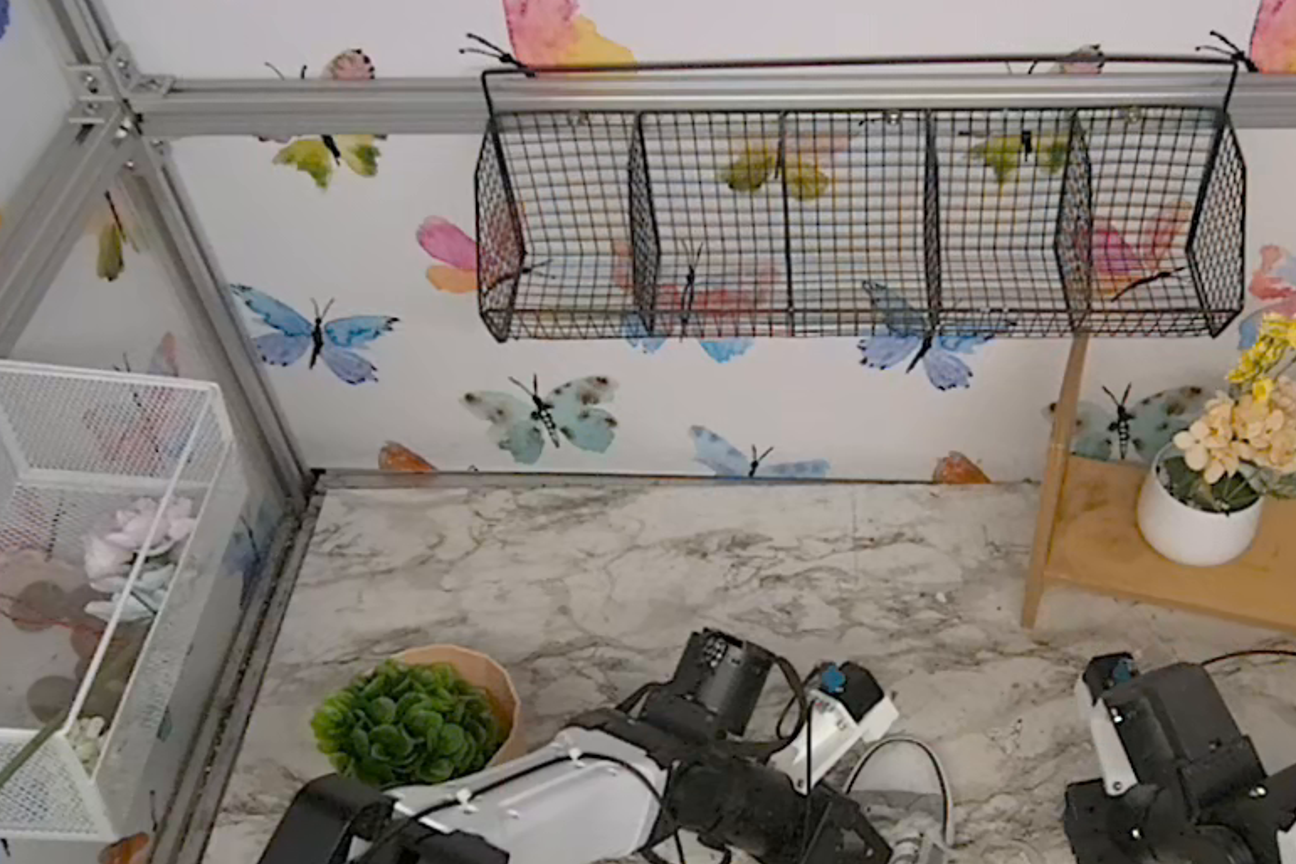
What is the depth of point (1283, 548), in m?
1.071
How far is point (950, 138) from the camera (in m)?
0.959
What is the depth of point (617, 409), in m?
1.210
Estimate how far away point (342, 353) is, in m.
1.162
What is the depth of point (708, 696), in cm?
77.7
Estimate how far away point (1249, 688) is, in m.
1.083
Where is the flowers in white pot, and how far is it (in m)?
(1206, 496), 1.021 m
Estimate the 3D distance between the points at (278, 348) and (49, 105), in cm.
28.1
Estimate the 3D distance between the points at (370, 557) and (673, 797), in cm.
59.9
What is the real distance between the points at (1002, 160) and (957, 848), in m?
0.528
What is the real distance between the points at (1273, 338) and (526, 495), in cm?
70.5
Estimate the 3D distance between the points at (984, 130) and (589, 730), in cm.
55.3
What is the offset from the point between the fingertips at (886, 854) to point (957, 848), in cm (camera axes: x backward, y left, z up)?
-6.7, -5.7, -0.8
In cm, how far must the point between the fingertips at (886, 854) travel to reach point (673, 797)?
24.0
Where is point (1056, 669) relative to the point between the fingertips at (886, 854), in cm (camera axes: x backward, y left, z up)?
-18.8, -15.5, 12.1
